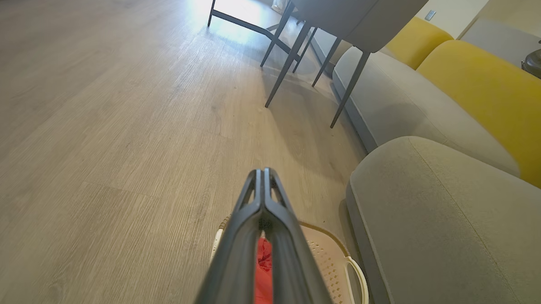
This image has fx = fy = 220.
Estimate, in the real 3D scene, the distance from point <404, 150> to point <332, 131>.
Roughly 60 cm.
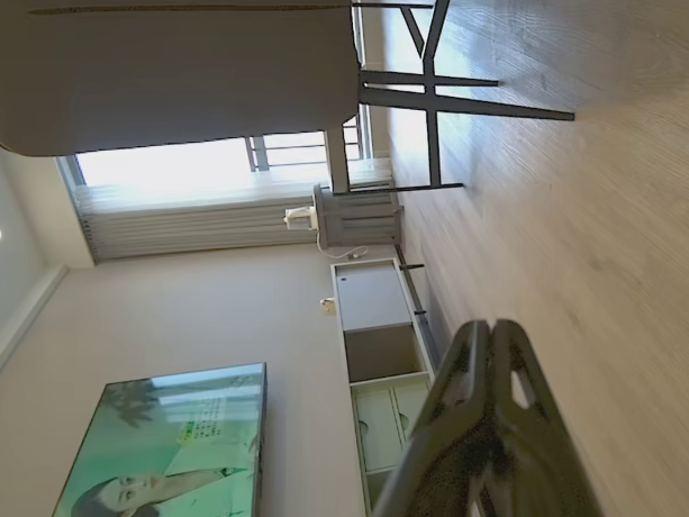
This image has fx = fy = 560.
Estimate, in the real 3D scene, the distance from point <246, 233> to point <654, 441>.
Roughly 351 cm.
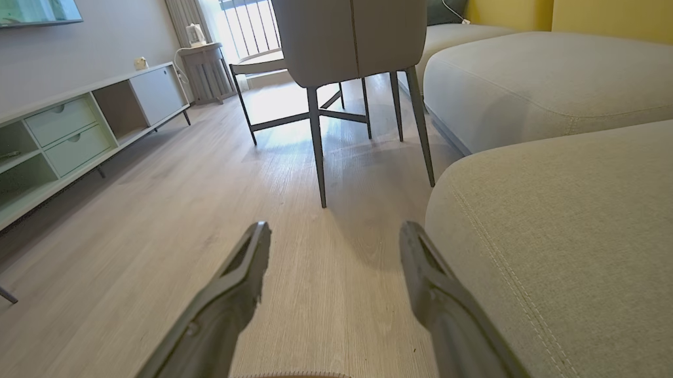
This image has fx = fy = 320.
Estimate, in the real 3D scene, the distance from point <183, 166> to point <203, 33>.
Roughly 220 cm.
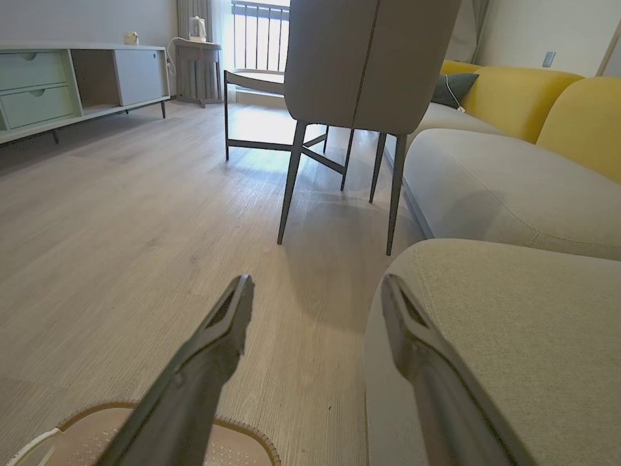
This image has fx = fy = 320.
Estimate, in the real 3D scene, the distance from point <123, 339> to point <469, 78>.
Roughly 258 cm.
